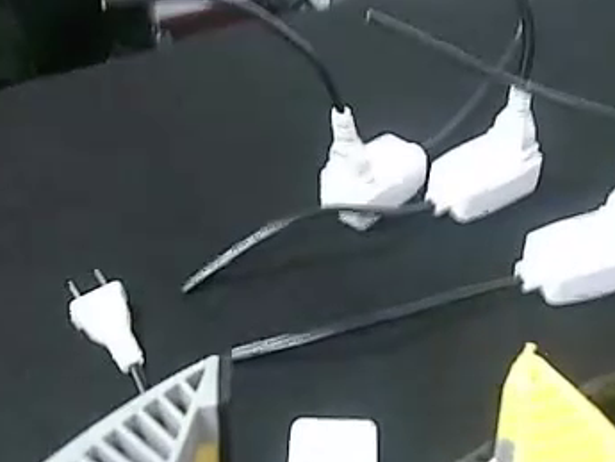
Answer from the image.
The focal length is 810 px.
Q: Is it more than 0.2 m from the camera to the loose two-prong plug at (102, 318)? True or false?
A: true
